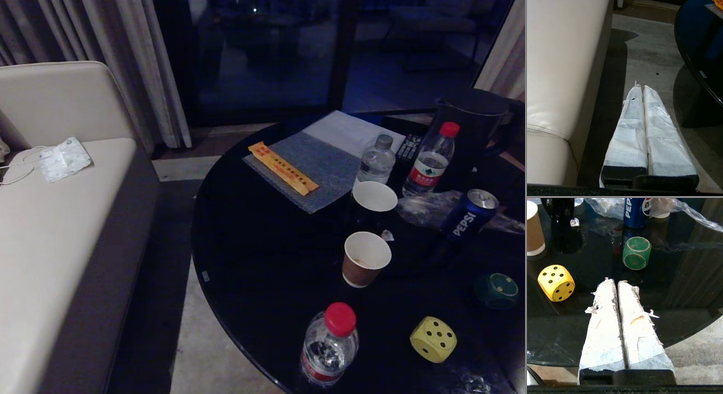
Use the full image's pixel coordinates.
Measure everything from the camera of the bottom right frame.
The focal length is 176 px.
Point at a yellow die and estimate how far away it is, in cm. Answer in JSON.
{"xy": [556, 282], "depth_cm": 29.3}
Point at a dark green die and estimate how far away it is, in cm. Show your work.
Position in the image: (636, 253)
Endpoints: (632, 269), (640, 236)
Span in pixels = sqrt((640 - 632)^2 + (269 - 236)^2) = 34 px
Physical span: about 6.6 cm
Distance = focal length * physical span / span in pixels = 176 * 6.6 / 34 = 34.2 cm
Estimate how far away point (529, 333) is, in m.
0.298
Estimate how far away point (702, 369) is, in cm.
65.3
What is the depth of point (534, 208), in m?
0.348
